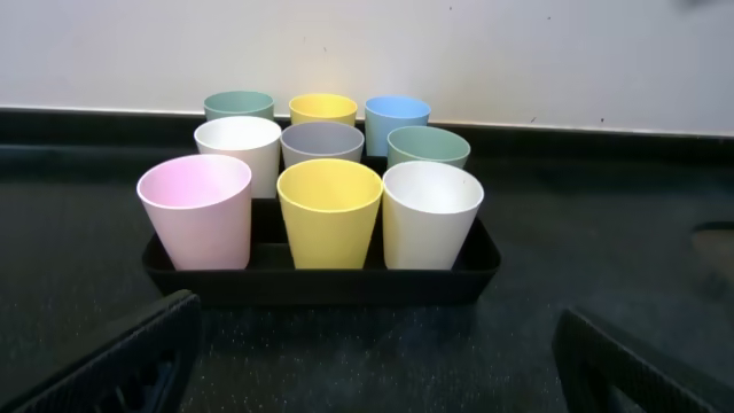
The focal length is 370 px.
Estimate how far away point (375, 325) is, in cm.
27.1
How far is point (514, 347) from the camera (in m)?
0.262
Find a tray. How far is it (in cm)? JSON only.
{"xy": [271, 285], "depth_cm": 26.2}
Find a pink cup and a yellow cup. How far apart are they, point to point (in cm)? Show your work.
Pink cup: at (192, 188), depth ≈ 27.7 cm
Yellow cup: at (329, 188), depth ≈ 29.4 cm
Offset across the image ≈ 10.1 cm
Depth offset = 29.4 − 27.7 = 1.7 cm
Straight-line distance = √(offset across the image² + depth offset²) = √(10.1² + 1.7²) = 10.2 cm
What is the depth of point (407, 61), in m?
0.446
